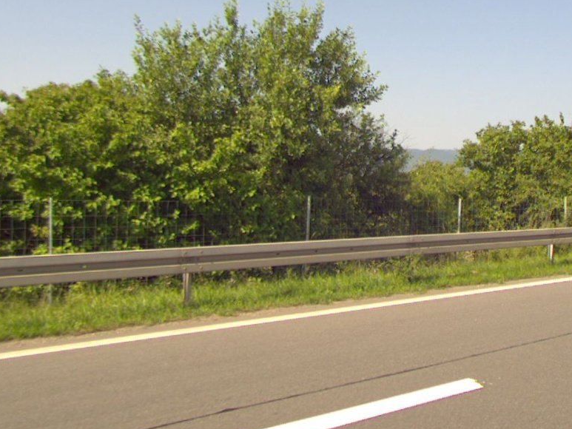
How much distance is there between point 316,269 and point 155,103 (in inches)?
155

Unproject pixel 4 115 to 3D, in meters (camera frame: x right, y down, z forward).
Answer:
(-4.50, -1.55, 12.56)

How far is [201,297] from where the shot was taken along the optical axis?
9847mm

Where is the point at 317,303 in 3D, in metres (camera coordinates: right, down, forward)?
(0.44, 1.17, 10.12)

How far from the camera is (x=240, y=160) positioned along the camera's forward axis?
38.9ft

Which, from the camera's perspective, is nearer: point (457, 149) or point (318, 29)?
point (318, 29)

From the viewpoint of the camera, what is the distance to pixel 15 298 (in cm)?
1019

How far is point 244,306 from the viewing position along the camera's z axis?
9.65m

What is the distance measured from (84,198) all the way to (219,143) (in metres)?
2.02

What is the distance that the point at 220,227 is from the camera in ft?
39.7

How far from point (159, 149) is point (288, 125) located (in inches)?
79.8

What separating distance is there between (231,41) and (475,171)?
998 cm

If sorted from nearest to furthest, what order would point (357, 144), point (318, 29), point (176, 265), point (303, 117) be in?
point (176, 265), point (303, 117), point (318, 29), point (357, 144)

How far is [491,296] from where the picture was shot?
10.5 m

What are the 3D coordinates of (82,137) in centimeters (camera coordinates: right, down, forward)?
(-291, -109, 1111)

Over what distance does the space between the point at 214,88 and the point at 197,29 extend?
1.17 m

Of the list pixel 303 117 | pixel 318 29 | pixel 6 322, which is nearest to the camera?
pixel 6 322

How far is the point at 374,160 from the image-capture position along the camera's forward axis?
1550 cm

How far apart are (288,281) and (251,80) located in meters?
3.54

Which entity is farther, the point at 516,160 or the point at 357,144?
the point at 516,160

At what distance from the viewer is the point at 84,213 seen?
10.9 metres

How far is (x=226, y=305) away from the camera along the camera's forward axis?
9.68 m

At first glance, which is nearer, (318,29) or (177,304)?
(177,304)
